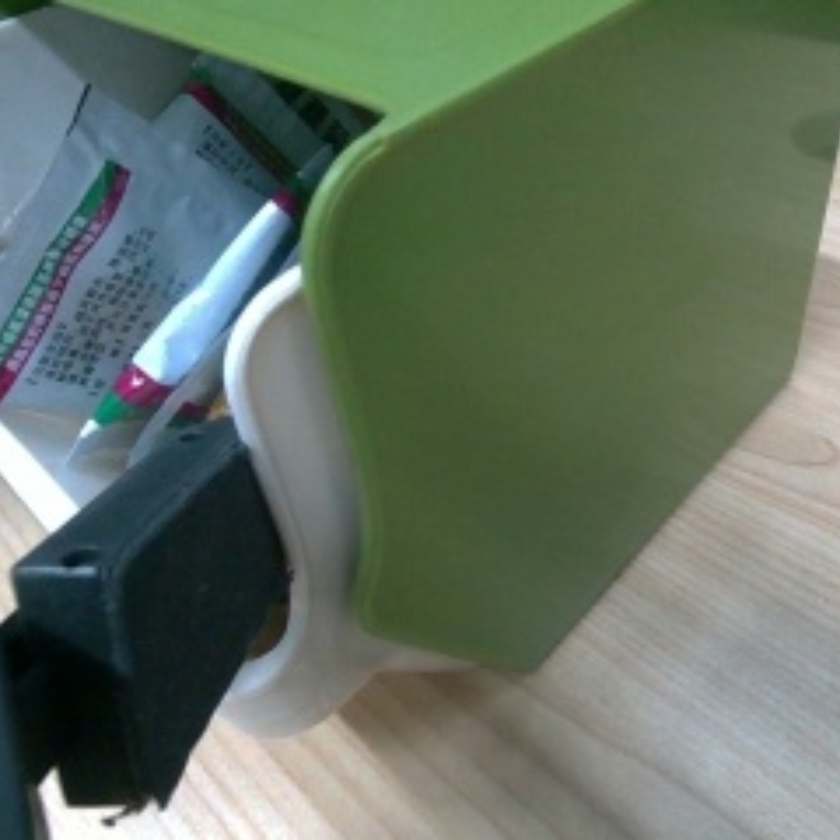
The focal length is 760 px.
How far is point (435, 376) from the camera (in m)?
0.098
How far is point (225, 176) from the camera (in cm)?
17.8
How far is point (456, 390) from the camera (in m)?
0.103
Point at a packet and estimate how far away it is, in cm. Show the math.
Location: (131, 218)
Opposite edges: (4, 405), (175, 145)
Size in pixels = √((175 - 4)² + (405 - 145)²) = 311 px
Actual size ≈ 7.0 cm
Distance from the camera = focal length · actual size / size in pixels = 760 · 7.0 / 311 = 17.1 cm
